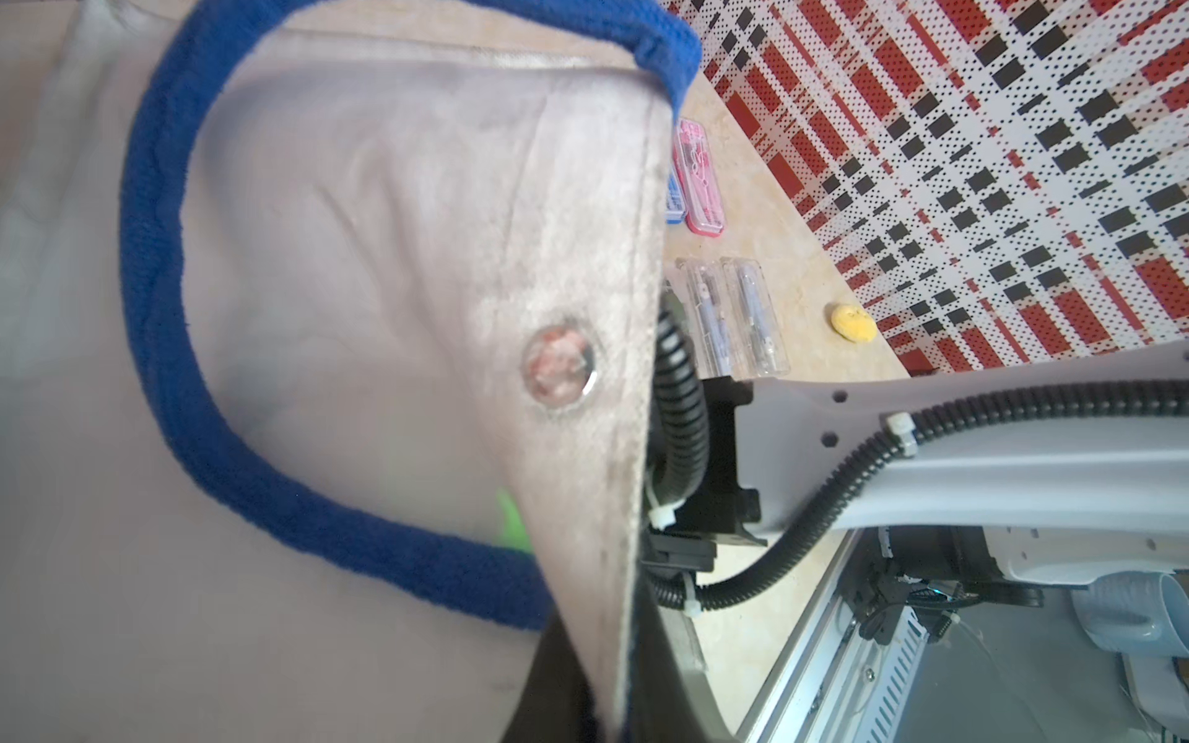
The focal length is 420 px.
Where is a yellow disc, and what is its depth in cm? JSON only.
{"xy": [852, 321], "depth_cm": 55.6}
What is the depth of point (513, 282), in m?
0.075
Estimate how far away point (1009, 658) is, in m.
0.491
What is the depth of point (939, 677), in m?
0.438
